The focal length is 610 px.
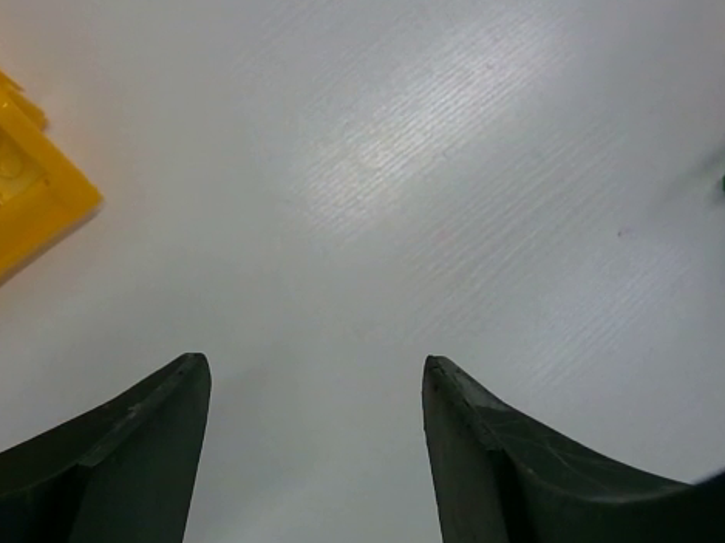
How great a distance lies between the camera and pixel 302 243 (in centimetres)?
33.3

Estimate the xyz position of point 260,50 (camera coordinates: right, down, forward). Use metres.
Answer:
(-0.055, -0.118, 0.325)

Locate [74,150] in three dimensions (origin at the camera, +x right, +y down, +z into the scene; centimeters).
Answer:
(-15.1, -6.3, 31.3)

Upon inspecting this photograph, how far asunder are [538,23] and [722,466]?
291 millimetres

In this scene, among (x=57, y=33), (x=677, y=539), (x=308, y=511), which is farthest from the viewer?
(x=308, y=511)

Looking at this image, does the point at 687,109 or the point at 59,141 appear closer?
the point at 59,141

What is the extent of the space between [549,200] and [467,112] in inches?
2.72

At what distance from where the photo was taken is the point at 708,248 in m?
0.369

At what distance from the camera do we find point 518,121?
0.348 meters

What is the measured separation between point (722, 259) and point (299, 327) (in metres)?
0.258

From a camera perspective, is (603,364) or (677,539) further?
(603,364)

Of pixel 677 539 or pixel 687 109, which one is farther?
pixel 687 109

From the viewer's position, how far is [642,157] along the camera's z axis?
1.181 ft

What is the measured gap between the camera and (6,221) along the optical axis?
0.269 m

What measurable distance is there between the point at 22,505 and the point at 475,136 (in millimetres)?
316

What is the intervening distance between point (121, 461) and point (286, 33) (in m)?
0.283

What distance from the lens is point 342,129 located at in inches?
13.12

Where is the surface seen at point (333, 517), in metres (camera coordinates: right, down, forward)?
(-0.017, 0.142, 0.343)

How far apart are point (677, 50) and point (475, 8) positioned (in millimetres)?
123

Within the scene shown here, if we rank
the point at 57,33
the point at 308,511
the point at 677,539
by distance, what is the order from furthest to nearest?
the point at 308,511
the point at 57,33
the point at 677,539

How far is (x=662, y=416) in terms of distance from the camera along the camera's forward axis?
371 mm

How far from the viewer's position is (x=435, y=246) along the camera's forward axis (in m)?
0.344

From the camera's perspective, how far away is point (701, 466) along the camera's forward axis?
376 millimetres
